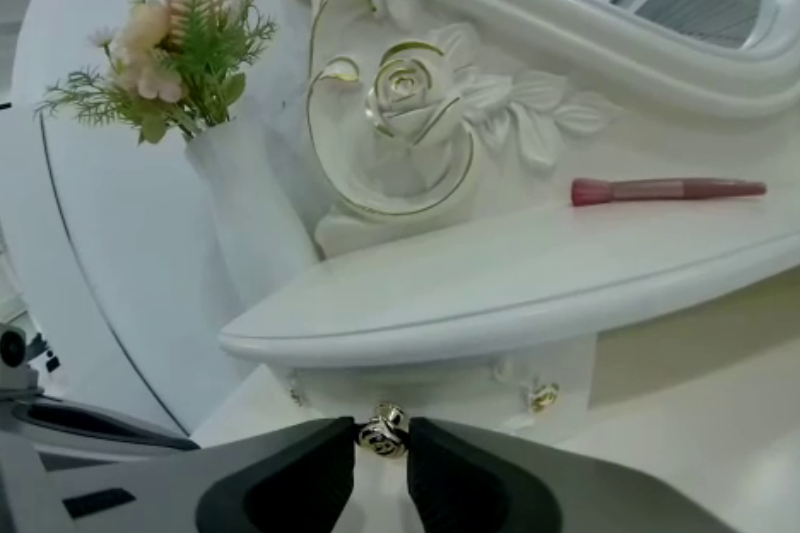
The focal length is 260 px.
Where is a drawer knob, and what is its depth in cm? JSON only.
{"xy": [385, 431], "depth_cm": 8.2}
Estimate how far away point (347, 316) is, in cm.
9.6
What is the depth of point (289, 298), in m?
0.154
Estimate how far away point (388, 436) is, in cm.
8.1
